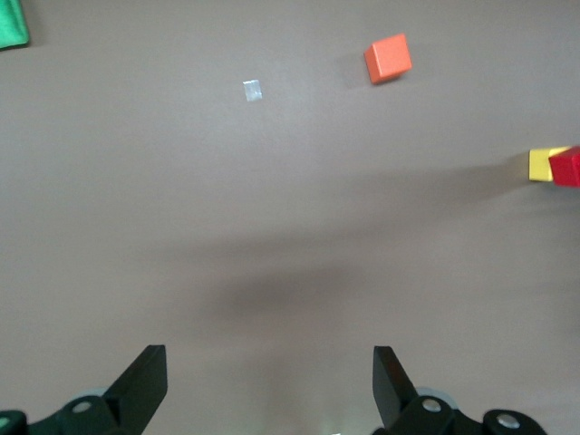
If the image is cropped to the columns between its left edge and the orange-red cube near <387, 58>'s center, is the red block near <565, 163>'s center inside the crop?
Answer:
no
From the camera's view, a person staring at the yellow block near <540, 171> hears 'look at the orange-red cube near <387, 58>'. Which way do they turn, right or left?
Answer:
left
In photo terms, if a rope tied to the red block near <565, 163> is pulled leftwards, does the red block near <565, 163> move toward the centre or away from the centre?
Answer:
toward the centre
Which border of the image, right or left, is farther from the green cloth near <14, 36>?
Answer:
right
